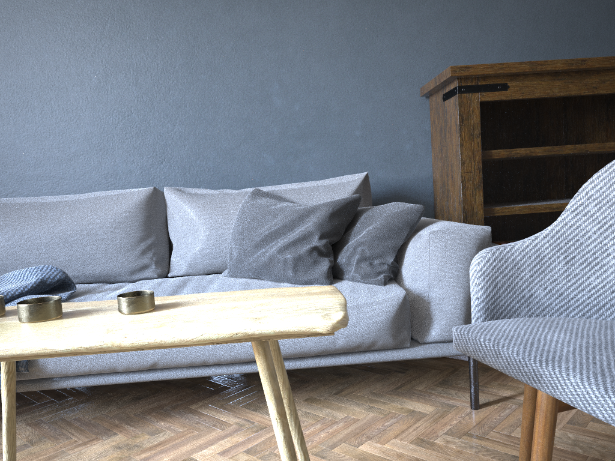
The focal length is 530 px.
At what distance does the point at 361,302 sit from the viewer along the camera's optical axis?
1655 millimetres

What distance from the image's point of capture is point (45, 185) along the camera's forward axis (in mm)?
2459

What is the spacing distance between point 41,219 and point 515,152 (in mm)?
1912

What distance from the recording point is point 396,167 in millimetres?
2523

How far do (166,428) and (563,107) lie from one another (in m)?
2.19

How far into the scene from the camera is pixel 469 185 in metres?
2.12

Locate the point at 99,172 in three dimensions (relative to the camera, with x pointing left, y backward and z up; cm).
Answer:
(96, -247, 31)

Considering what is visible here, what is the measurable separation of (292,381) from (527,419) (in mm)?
1007

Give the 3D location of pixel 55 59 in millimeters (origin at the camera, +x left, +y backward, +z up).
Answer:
(1141, -2411, 815)

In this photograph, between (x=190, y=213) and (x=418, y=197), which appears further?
(x=418, y=197)

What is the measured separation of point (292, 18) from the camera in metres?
2.44

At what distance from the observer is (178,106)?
8.05ft

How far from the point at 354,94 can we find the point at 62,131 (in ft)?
4.44

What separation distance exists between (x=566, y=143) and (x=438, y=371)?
4.18 feet

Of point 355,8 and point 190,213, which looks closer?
point 190,213

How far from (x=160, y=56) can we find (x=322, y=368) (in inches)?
61.8

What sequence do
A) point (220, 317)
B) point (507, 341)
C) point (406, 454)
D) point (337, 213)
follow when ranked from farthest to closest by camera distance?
1. point (337, 213)
2. point (406, 454)
3. point (507, 341)
4. point (220, 317)

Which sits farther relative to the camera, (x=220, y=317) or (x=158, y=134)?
(x=158, y=134)

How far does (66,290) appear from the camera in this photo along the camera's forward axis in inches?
73.7

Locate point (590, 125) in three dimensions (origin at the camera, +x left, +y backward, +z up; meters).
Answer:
(-1.33, -2.50, 0.53)

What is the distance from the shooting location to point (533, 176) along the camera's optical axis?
2510mm

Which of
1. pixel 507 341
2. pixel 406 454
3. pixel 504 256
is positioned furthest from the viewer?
pixel 406 454

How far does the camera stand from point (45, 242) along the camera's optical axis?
209 cm
